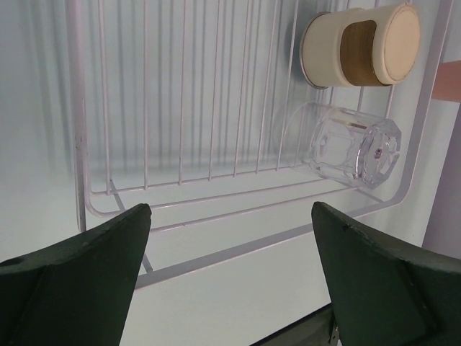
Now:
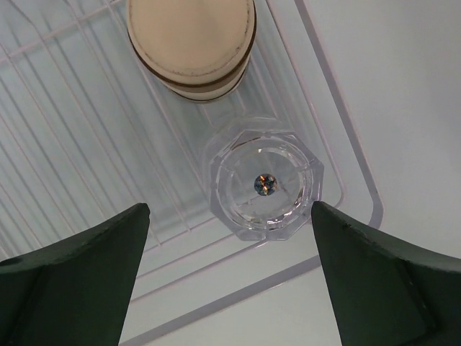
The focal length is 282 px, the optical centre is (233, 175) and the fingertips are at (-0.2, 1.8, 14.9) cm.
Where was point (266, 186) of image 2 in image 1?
[378, 154]
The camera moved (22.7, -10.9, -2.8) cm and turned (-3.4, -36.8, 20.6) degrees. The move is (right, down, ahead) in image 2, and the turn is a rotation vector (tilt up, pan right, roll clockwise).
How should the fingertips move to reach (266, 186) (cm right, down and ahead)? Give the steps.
Same point in image 1: (378, 154)
Lens distortion: small
Corrected for the turn = (378, 154) rotated by (3.4, 36.8, -20.6) degrees = (759, -47)
Disparity in x = 759 - 266 = 493 px
Pixels from centre = 759 - 233 = 526 px
Depth = (focal length * move right - pixels from centre * move ahead) / disparity = (282 * 22.7 - 526 * (-2.8)) / 493 = (6401.4 - (-1472.8)) / 493 = 7874.2 / 493 = 16.0 cm
Right of the camera = (x - centre x) * depth / focal length = (266 - 233) * 16.0 / 282 = 1.9 cm
Down from the camera = (y - centre y) * depth / focal length = (186 - 175) * 16.0 / 282 = 0.6 cm
From the fingertips = (right, down, depth) - fingertips = (1.9, 0.6, 16.0) - (-0.2, 1.8, 14.9) = (2.1, -1.2, 1.1) cm
Between the fingers? no
